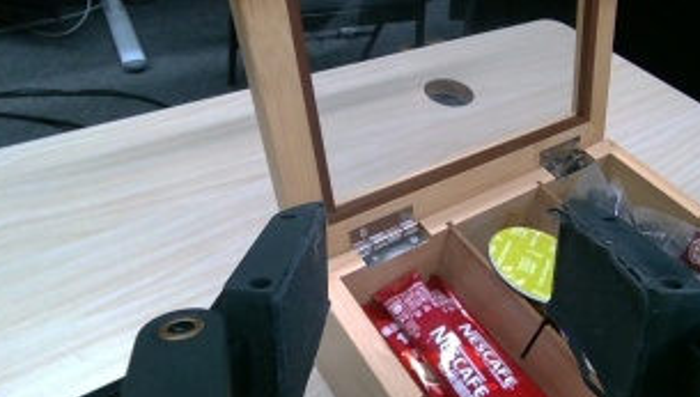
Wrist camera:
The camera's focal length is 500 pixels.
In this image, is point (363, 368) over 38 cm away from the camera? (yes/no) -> No.
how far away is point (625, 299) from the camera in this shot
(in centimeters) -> 7.3
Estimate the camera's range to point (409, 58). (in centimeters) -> 24.0
